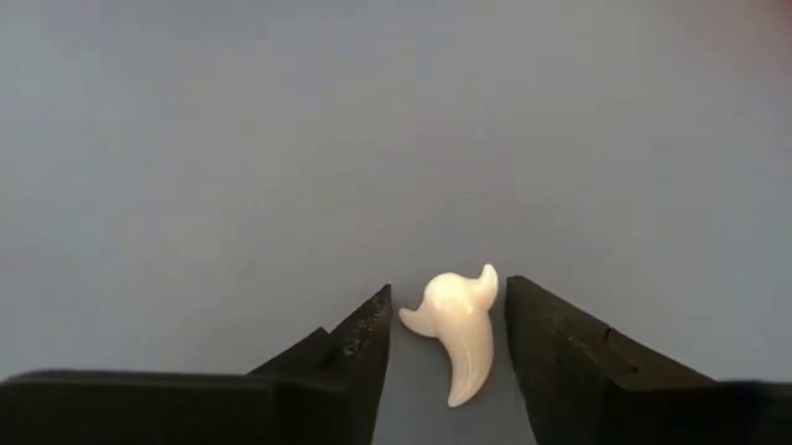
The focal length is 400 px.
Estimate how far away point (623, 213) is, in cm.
11.3
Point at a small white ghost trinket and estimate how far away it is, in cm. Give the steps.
Pixel: (449, 319)
Opposite edges: (437, 276), (489, 370)
Size in the image = sqrt((489 - 437)^2 + (370 - 276)^2) = 107 px
Physical size ≈ 2.6 cm
Distance = focal length * physical size / size in the image = 400 * 2.6 / 107 = 9.7 cm
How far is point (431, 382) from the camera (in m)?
0.099
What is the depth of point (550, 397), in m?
0.075
